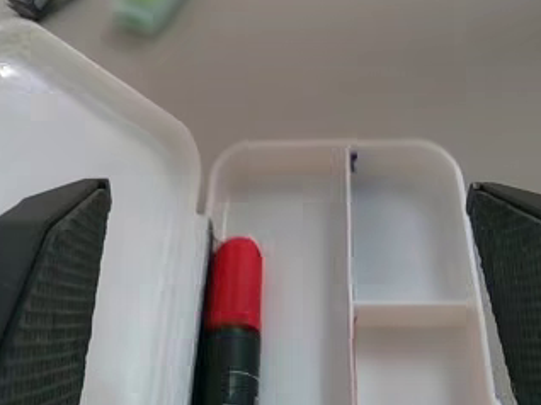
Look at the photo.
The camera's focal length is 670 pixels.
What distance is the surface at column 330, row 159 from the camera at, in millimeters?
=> About 244 mm.
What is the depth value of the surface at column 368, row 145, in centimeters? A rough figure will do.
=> About 24 cm.
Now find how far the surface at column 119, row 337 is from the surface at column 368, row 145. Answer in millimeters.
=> About 111 mm.
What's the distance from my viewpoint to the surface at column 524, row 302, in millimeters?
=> About 88 mm.
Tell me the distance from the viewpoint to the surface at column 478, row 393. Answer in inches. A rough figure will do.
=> About 8 in.
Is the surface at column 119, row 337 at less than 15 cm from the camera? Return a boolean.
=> False
